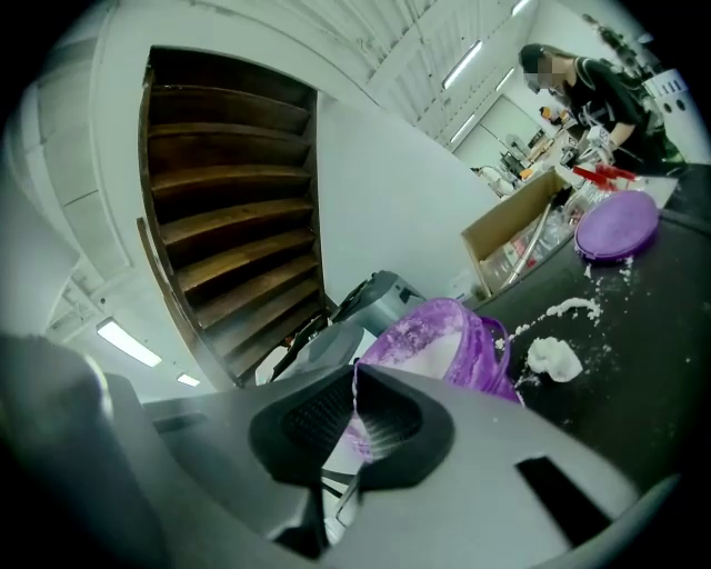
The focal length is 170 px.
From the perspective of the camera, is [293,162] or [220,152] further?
[293,162]

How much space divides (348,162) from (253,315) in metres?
1.491

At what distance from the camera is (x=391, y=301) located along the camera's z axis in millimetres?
976

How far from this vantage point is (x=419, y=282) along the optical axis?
1.386 meters

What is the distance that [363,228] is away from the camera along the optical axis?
4.595 feet

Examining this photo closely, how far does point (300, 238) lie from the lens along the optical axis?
1435 millimetres

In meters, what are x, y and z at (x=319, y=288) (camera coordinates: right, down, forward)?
(-0.401, 0.076, 1.836)

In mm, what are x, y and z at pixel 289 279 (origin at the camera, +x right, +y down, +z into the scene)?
(-578, -19, 1407)

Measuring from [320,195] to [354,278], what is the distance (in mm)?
860

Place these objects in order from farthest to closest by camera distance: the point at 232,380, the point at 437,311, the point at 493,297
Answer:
the point at 232,380 → the point at 493,297 → the point at 437,311

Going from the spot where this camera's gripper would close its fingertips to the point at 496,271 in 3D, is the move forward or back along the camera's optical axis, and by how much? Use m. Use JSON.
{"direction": "forward", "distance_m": 0.508}

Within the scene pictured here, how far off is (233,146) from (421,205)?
1353 mm

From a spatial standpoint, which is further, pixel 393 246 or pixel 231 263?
pixel 393 246

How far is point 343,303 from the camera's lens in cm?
107.5

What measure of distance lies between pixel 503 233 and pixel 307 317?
5.898 ft

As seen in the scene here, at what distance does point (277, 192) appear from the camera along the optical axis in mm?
1154

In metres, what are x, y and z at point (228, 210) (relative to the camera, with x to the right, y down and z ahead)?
(-0.810, -0.454, 0.868)

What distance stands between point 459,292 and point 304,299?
1420 mm

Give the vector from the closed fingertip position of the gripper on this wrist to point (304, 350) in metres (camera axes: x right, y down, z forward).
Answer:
(-0.149, 0.162, 0.379)

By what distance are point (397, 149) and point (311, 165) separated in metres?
0.732

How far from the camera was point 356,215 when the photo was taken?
138.0cm

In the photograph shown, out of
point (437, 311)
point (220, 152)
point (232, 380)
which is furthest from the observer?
point (232, 380)

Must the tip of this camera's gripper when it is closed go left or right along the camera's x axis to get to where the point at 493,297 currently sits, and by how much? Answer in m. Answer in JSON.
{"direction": "right", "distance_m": 0.319}

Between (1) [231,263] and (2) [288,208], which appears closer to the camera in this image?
(1) [231,263]

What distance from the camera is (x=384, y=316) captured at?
958 mm

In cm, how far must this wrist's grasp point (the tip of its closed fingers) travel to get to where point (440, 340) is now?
14.5

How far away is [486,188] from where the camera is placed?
101.3 centimetres
